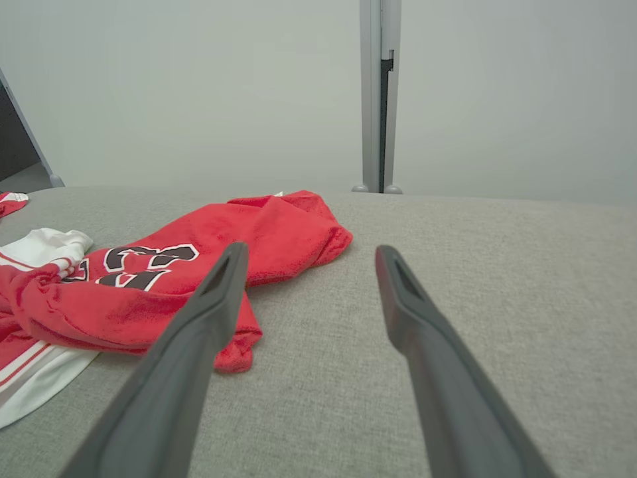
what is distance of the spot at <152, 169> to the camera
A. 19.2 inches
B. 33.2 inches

B. 33.2 inches

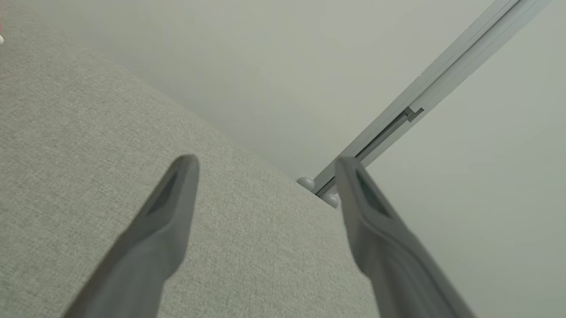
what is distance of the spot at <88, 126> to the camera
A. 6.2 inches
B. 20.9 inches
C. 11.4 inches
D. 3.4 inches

C. 11.4 inches

